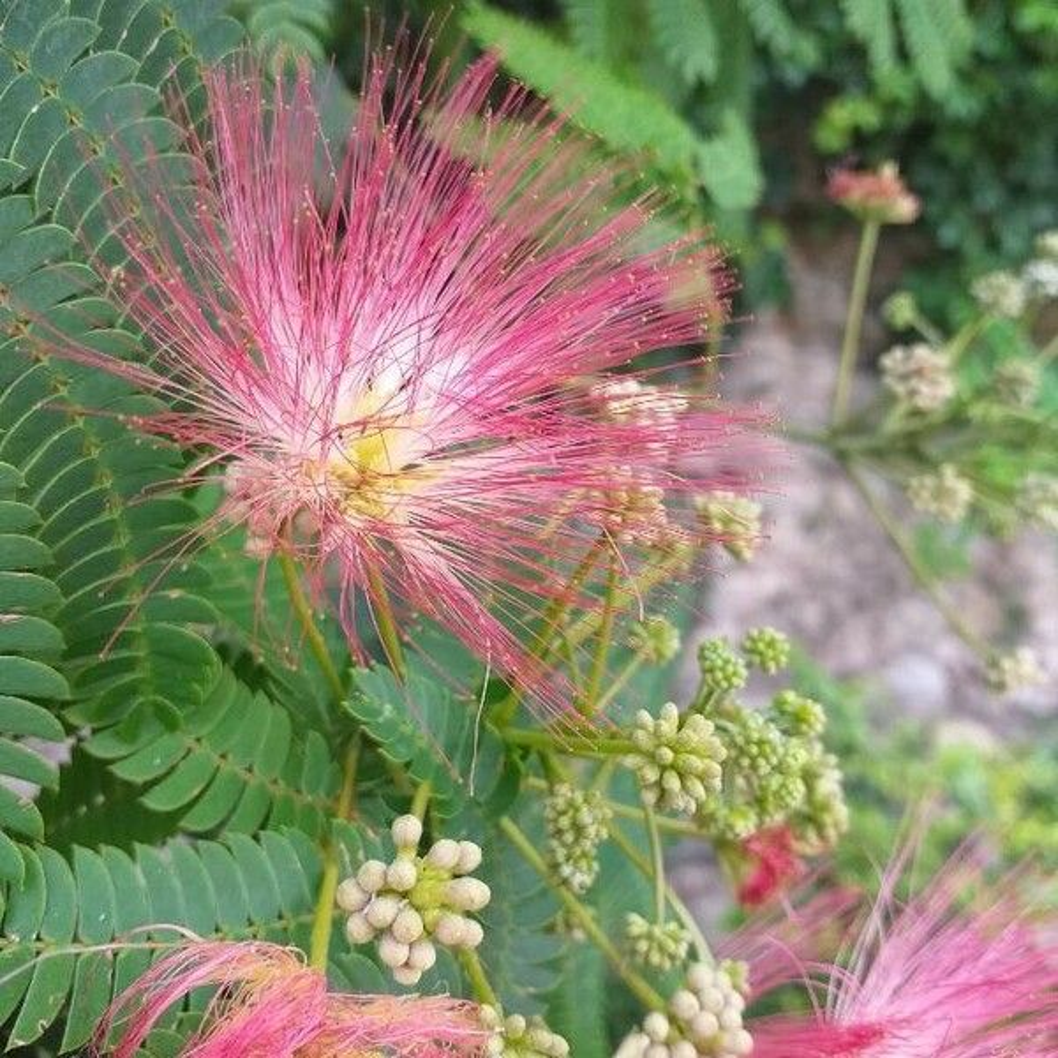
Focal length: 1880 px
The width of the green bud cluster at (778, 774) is 0.012 m.
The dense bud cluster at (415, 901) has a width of 0.011 m.
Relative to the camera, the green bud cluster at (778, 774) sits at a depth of 0.152 m.
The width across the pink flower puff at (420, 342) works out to 0.054 m.
